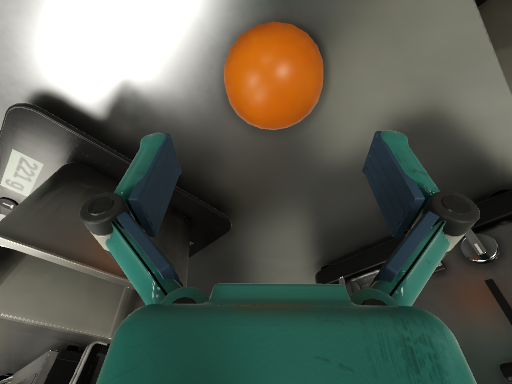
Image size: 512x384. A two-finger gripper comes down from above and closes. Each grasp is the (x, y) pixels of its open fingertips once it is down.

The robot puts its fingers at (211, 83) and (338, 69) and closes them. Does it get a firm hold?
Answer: Yes

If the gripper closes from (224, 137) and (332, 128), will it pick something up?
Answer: No

